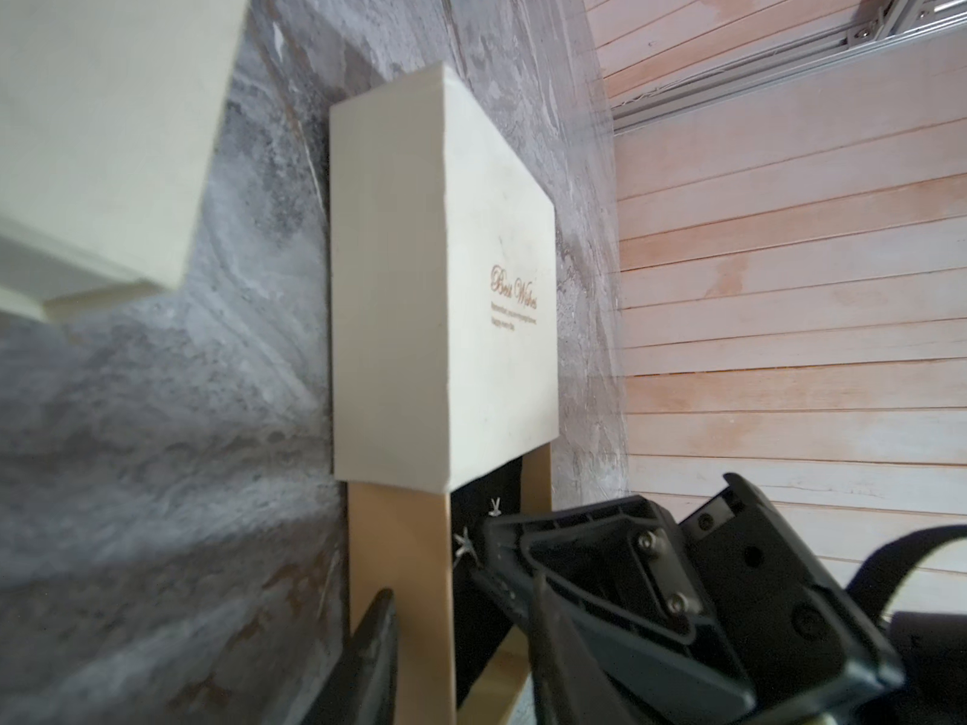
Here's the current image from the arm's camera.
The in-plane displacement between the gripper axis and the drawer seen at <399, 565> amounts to 1.5 centimetres left and 0.6 centimetres up.
